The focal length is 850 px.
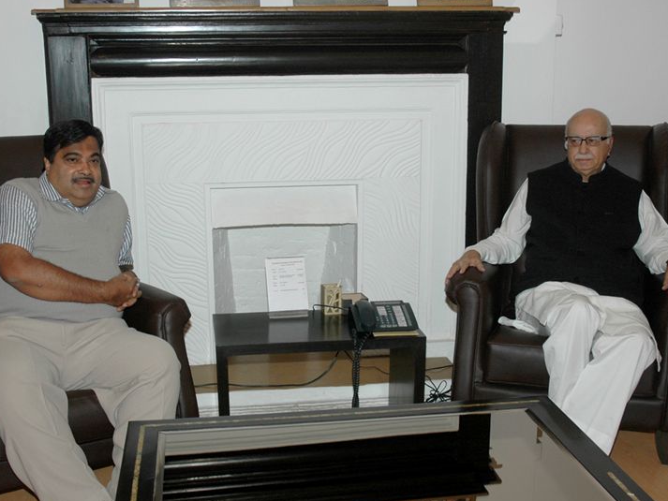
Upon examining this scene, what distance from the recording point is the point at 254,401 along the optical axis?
3.59 meters

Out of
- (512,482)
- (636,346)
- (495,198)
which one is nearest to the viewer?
(512,482)

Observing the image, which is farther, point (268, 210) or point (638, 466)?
point (268, 210)

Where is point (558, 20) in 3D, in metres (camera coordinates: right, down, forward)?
(1.00, -1.02, 3.80)

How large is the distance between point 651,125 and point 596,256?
37.7 inches

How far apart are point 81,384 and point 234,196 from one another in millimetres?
1283

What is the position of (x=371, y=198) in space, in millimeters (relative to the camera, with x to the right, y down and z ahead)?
(163, -228, 3701)

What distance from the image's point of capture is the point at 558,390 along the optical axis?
2.77 meters

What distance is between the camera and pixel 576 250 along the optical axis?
3097 mm

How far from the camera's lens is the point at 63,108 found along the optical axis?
3333 millimetres

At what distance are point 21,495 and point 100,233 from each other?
886mm

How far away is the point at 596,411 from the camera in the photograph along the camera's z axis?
275cm

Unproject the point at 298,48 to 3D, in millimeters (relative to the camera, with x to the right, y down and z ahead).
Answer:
(-146, -829, 3484)

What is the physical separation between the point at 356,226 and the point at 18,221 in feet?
5.20

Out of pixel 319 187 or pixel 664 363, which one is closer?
pixel 664 363

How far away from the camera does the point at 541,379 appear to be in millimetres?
2853

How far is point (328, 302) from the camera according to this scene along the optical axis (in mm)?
3210

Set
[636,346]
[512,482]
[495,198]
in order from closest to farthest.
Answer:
[512,482], [636,346], [495,198]

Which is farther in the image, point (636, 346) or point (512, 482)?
point (636, 346)

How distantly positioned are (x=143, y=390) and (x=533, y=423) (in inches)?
44.5

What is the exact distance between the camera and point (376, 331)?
117 inches

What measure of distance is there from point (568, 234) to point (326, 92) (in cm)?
117

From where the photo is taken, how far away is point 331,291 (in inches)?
126
